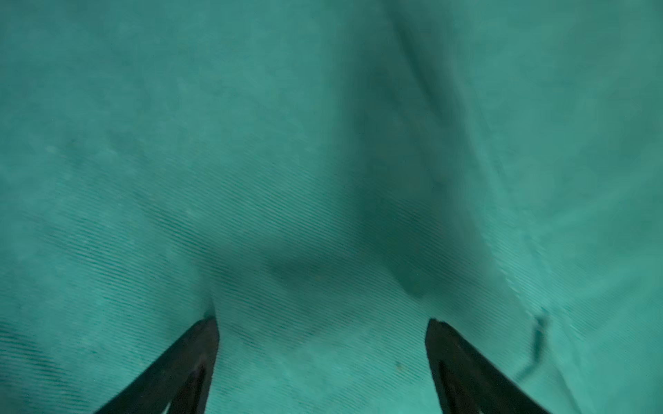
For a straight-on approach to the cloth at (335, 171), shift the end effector 0.4cm to the right and 5.3cm up.
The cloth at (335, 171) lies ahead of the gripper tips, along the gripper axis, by 3.4cm.
